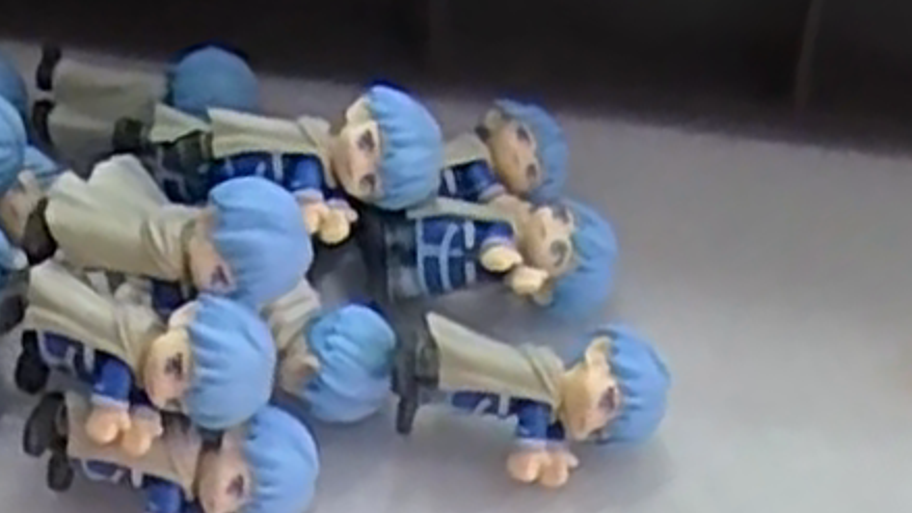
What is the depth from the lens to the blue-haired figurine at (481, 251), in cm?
38.0
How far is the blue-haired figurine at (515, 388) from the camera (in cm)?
34.8
